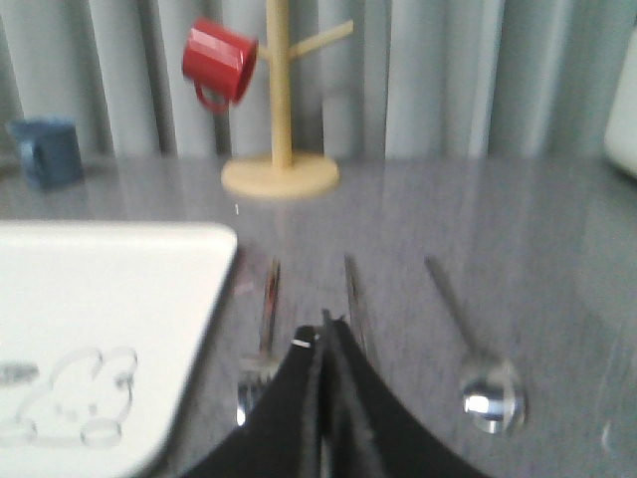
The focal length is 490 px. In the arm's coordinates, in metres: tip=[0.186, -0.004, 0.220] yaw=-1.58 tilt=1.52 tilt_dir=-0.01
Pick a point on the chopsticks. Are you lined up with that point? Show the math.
Chopsticks: pixel (353, 299)
Going straight down, the gripper lands: below the image
Offset right in the image: about 0.019 m
Offset up in the image: about 0.221 m
Image right, in the arm's axes = (cos(yaw), sin(yaw)) = (cos(-1.58), sin(-1.58)) = (-0.009, -1.000)
Image up, in the arm's axes = (-sin(yaw), cos(yaw)) = (1.000, -0.009)
Move = offset right * image right + offset up * image up = 0.019 * (-0.009, -1.000) + 0.221 * (1.000, -0.009) = (0.221, -0.021) m
New position = tip + move = (0.186, -0.004) + (0.221, -0.021) = (0.407, -0.025) m
Distance to move = sqrt(0.221^2 + (-0.021)^2) = 0.222 m
Lined up (within 0.02 m)? 0.222 >= 0.02, so no
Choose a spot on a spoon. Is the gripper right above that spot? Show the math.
Spoon: pixel (478, 373)
Going straight down, the gripper lands: below the image
Offset right in the image: about 0.088 m
Offset up in the image: about 0.141 m
Image right, in the arm's axes = (cos(yaw), sin(yaw)) = (cos(-1.58), sin(-1.58)) = (-0.009, -1.000)
Image up, in the arm's axes = (-sin(yaw), cos(yaw)) = (1.000, -0.009)
Move = offset right * image right + offset up * image up = 0.088 * (-0.009, -1.000) + 0.141 * (1.000, -0.009) = (0.140, -0.089) m
New position = tip + move = (0.186, -0.004) + (0.140, -0.089) = (0.326, -0.093) m
Distance to move = sqrt(0.140^2 + (-0.089)^2) = 0.166 m
Lined up (within 0.02 m)? 0.166 >= 0.02, so no
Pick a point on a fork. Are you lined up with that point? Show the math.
Fork: pixel (267, 317)
Going straight down, the gripper lands: below the image
Offset right in the image: about -0.044 m
Offset up in the image: about 0.200 m
Image right, in the arm's axes = (cos(yaw), sin(yaw)) = (cos(-1.58), sin(-1.58)) = (-0.009, -1.000)
Image up, in the arm's axes = (-sin(yaw), cos(yaw)) = (1.000, -0.009)
Move = offset right * image right + offset up * image up = -0.044 * (-0.009, -1.000) + 0.200 * (1.000, -0.009) = (0.200, 0.042) m
New position = tip + move = (0.186, -0.004) + (0.200, 0.042) = (0.386, 0.038) m
Distance to move = sqrt(0.200^2 + 0.042^2) = 0.204 m
Lined up (within 0.02 m)? 0.204 >= 0.02, so no
